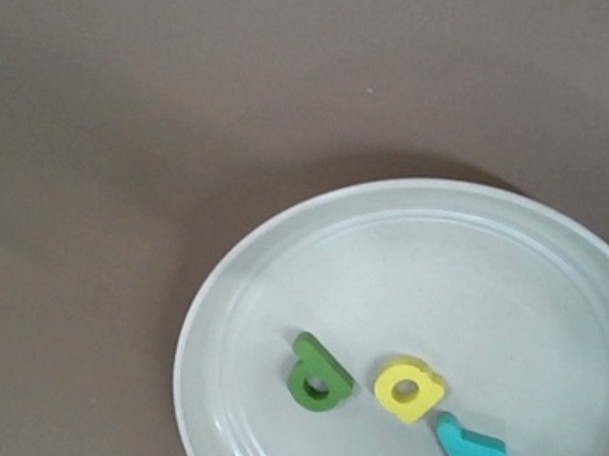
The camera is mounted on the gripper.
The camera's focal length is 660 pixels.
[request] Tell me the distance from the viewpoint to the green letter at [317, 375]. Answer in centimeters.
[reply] roughly 27.2 cm
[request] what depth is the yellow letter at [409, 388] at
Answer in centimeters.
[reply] roughly 27.2 cm
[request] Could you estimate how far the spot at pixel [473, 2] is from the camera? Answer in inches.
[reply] roughly 9.0 in
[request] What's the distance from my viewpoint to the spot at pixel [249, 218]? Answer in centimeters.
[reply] roughly 26.9 cm
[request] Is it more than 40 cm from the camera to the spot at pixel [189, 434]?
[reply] nope
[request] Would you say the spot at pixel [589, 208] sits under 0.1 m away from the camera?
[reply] nope
